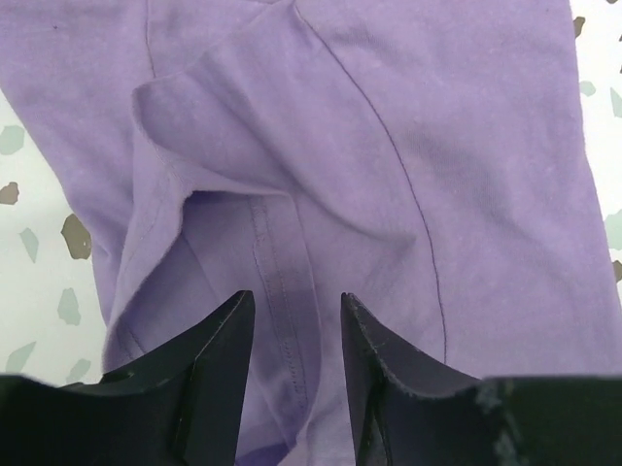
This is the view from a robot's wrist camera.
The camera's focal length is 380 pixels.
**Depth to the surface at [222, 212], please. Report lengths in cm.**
16.3

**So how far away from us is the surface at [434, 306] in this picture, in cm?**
17.7

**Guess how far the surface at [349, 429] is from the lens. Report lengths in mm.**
177

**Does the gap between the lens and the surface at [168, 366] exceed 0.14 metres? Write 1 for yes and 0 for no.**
0

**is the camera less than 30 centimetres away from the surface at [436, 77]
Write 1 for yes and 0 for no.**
1

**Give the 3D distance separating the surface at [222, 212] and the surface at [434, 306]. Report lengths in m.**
0.106

